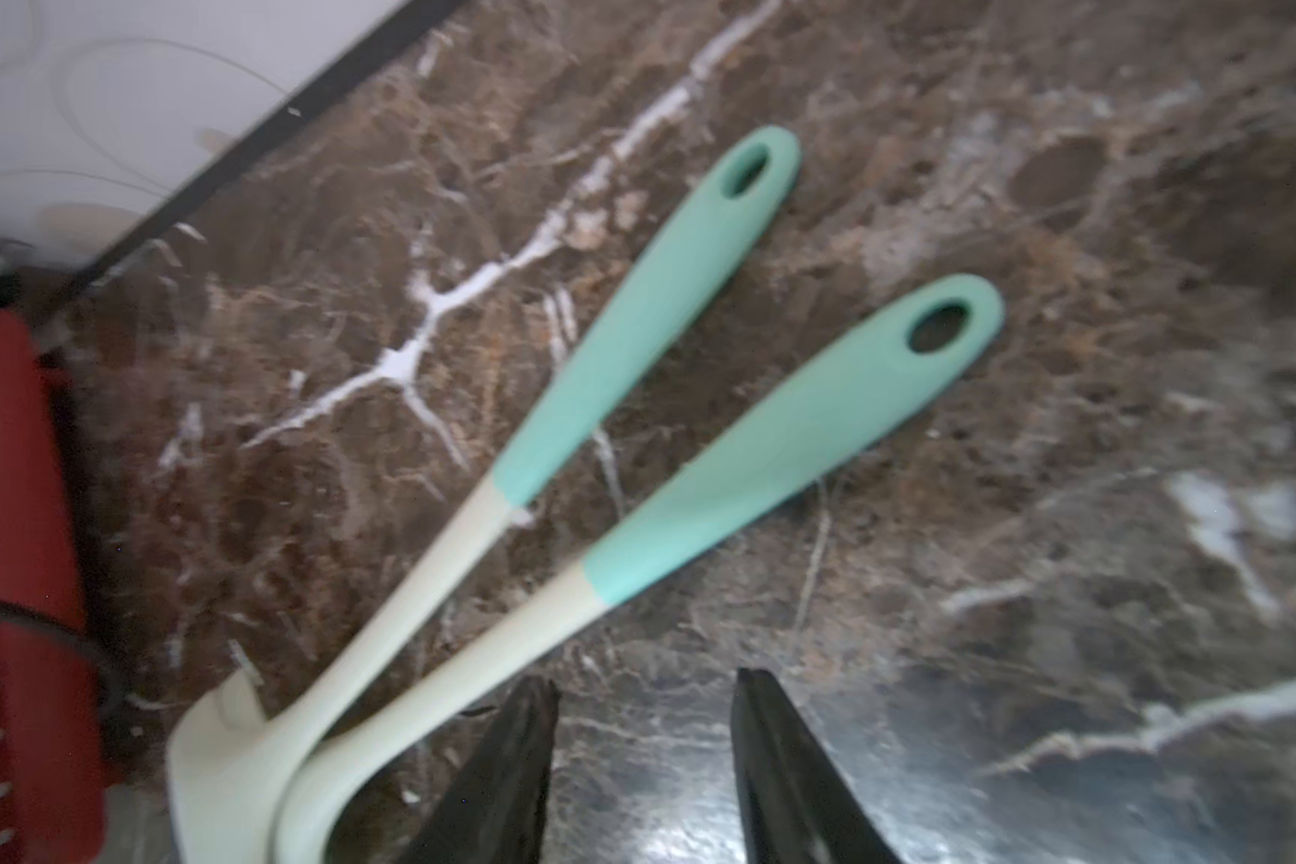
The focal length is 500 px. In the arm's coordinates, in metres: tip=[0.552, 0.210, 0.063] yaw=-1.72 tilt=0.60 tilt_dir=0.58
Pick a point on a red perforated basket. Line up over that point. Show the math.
Red perforated basket: at (51, 818)
Going straight down, the gripper lands at: (716, 609)
Error right in the image: about -0.326 m
Error up in the image: about -0.143 m
Image right, in the arm's axes = (cos(yaw), sin(yaw)) = (cos(-1.72), sin(-1.72)) = (-0.149, -0.989)
Image up, in the arm's axes = (-sin(yaw), cos(yaw)) = (0.989, -0.149)
Move = error right * image right + error up * image up = -0.326 * (-0.149, -0.989) + (-0.143) * (0.989, -0.149) = (-0.093, 0.344) m
Goal = tip + move = (0.552, 0.210) + (-0.093, 0.344) = (0.459, 0.554) m
Length of the move = sqrt((-0.093)^2 + 0.344^2) = 0.356 m
Already lined up (within 0.02 m)? 0.356 >= 0.02, so no
